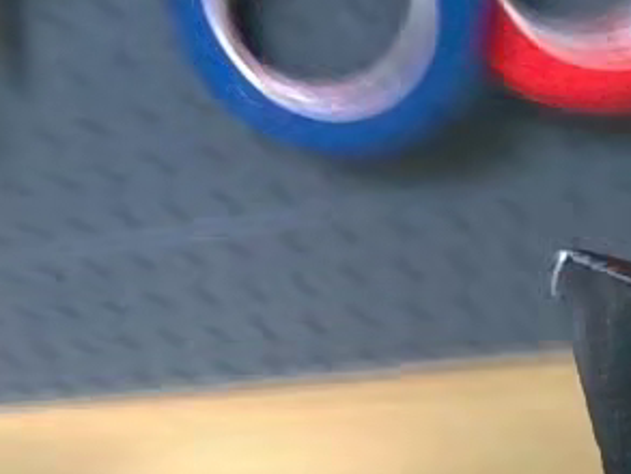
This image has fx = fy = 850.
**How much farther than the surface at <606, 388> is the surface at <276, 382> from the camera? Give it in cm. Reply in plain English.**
Something like 30.8 centimetres.

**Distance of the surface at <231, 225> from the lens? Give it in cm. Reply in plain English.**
Around 41.1 centimetres.

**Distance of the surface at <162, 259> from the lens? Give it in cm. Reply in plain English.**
I'd estimate 42.5 centimetres.

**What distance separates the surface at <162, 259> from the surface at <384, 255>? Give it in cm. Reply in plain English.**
Approximately 11.0 centimetres.

